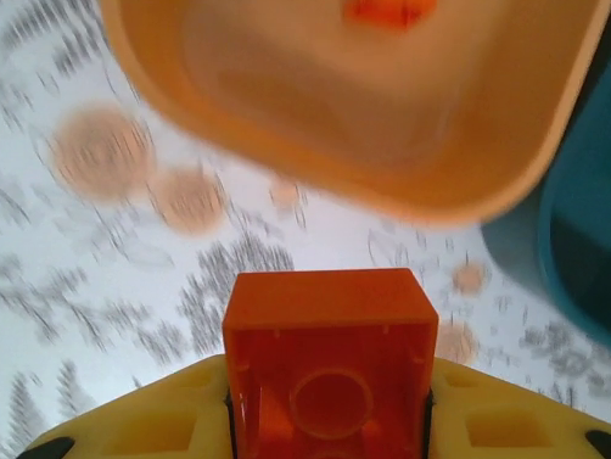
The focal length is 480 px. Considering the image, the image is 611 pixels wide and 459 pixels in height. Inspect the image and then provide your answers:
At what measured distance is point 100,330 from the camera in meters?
0.211

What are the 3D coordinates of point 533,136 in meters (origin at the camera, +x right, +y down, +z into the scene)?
(0.085, -0.034, 0.171)

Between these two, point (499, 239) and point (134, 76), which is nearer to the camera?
point (134, 76)

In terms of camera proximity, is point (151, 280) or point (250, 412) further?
point (151, 280)

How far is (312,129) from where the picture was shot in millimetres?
213

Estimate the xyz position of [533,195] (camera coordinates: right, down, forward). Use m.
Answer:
(0.086, -0.013, 0.174)

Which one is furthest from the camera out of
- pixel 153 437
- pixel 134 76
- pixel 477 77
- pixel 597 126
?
pixel 597 126

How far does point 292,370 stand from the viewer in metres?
0.075

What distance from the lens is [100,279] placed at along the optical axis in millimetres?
209

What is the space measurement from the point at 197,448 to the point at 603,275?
25.6cm

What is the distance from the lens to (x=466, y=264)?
239mm

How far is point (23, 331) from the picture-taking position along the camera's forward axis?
0.206 meters

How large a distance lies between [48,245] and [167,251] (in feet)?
0.161

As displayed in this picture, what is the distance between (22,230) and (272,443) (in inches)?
6.75

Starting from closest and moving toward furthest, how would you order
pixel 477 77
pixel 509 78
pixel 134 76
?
pixel 134 76 → pixel 509 78 → pixel 477 77

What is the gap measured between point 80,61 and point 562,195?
0.238 metres

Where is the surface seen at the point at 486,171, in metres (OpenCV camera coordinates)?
(0.071, -0.023, 0.183)

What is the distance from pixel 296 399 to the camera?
7.5 cm

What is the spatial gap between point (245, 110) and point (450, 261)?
124 millimetres

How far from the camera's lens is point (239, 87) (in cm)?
20.7

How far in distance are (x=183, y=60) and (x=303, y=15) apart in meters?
0.057

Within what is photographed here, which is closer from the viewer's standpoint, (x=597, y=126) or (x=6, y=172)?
(x=6, y=172)

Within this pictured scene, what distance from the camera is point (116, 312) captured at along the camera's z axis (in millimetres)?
212
